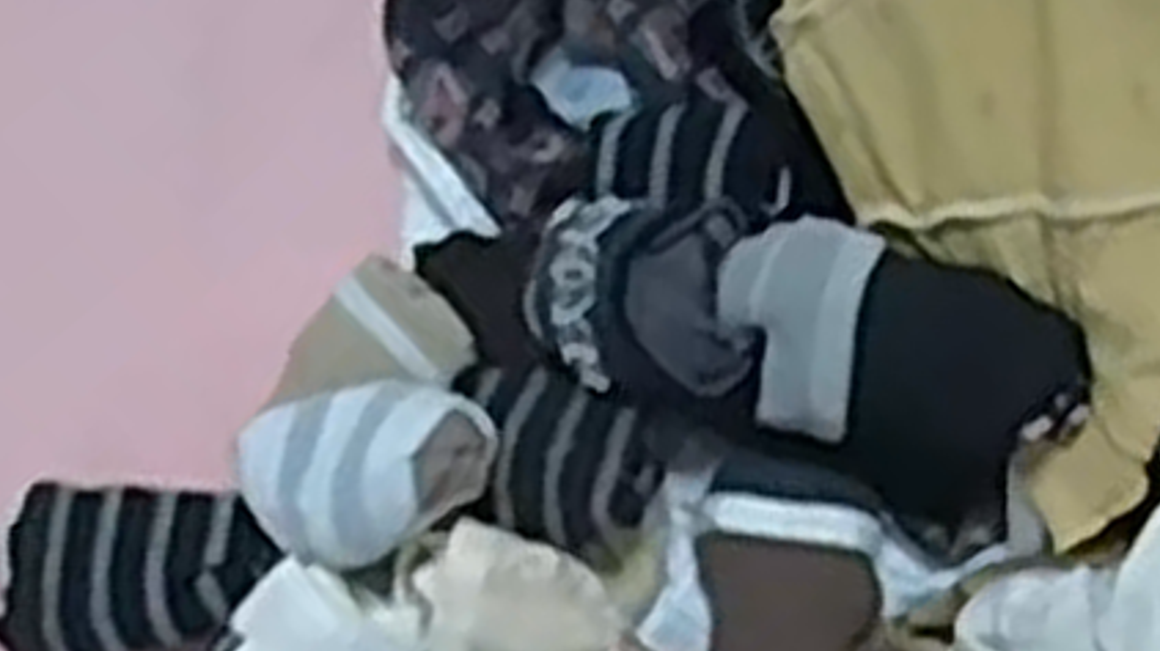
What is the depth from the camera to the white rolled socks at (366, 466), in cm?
71.0
